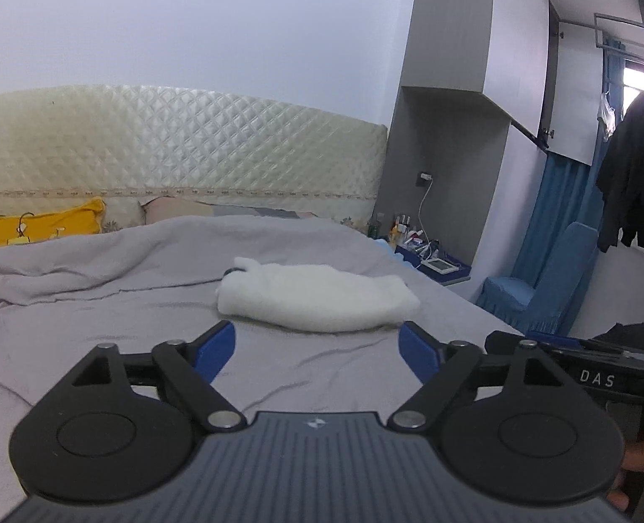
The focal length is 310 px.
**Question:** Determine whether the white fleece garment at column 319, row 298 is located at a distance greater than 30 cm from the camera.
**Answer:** Yep

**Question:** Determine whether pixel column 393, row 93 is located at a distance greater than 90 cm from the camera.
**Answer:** Yep

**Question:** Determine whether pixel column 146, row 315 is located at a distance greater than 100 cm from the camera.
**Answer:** Nope

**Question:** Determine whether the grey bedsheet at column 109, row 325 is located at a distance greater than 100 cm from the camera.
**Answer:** Nope

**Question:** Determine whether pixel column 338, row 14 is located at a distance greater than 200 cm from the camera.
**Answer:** Nope

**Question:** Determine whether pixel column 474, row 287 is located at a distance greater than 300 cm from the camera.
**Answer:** Nope

